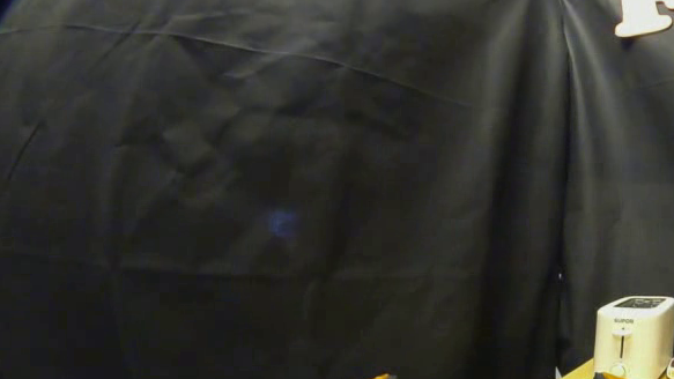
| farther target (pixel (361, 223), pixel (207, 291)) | pixel (361, 223) |
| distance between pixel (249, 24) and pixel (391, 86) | 27 cm |
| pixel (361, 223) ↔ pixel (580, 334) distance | 61 cm |
